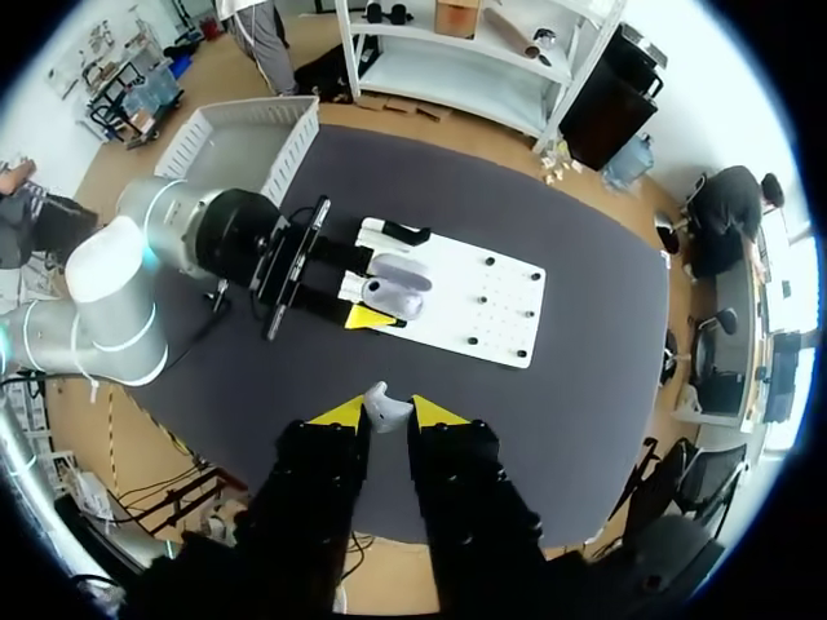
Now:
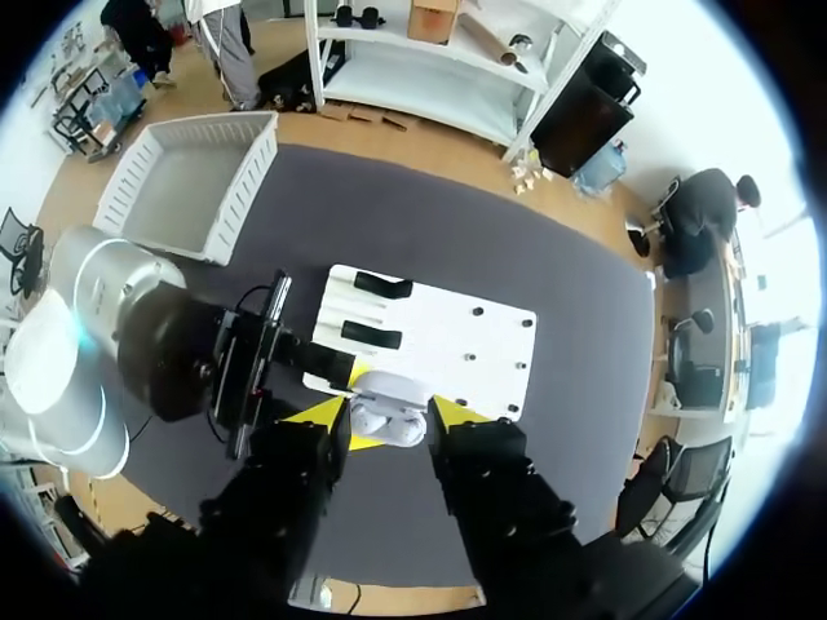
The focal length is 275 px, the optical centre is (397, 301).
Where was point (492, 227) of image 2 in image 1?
[506, 194]
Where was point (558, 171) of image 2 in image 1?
[588, 163]
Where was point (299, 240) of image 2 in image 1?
[337, 199]
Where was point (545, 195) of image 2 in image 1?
[574, 185]
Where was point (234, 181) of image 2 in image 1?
[283, 149]
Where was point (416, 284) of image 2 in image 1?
[434, 234]
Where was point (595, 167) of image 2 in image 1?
[622, 160]
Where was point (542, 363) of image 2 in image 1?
[550, 318]
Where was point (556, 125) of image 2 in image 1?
[584, 119]
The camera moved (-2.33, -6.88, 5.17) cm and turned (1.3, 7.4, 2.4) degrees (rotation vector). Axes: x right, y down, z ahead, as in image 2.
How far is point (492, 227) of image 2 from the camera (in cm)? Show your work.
Same point in image 1: (506, 194)
Lens distortion: too large to triangulate
Depth by eye ≈ 39.2 cm
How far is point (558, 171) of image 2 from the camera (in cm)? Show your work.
Same point in image 1: (588, 163)
Lens distortion: too large to triangulate
Depth by eye ≈ 134.9 cm
